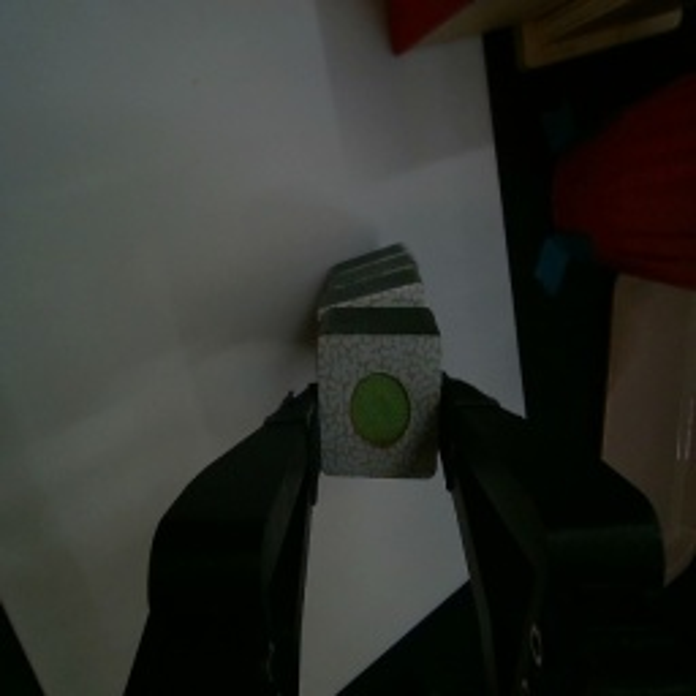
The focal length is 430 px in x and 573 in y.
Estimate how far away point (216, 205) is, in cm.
18.9
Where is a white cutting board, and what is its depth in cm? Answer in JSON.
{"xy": [164, 246], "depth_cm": 18.2}
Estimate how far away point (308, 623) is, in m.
0.238
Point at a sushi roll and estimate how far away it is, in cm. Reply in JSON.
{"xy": [379, 354], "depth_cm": 12.2}
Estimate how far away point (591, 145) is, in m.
0.257
